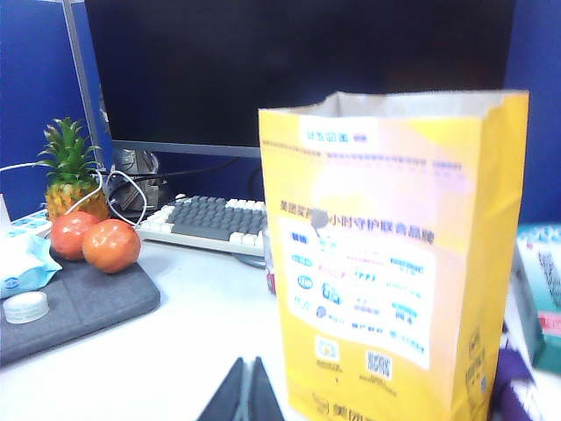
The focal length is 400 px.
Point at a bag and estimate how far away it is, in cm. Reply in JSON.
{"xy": [394, 190], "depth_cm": 22.6}
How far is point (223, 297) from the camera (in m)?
0.557
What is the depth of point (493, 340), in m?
0.292
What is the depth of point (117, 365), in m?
0.442
